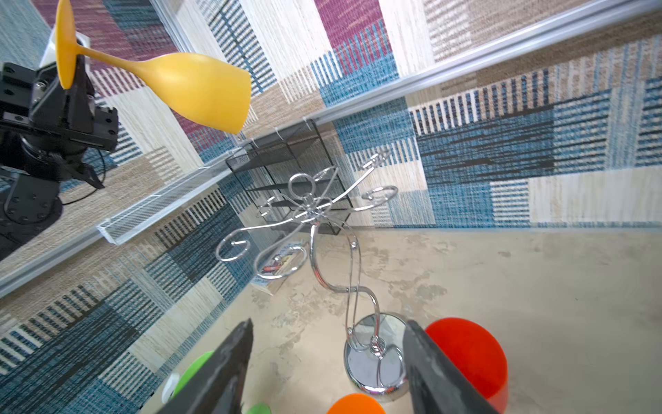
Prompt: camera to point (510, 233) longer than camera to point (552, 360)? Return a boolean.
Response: True

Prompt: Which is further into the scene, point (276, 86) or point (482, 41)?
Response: Point (276, 86).

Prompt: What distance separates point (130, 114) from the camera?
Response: 0.667 m.

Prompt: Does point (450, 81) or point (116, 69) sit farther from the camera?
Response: Point (116, 69).

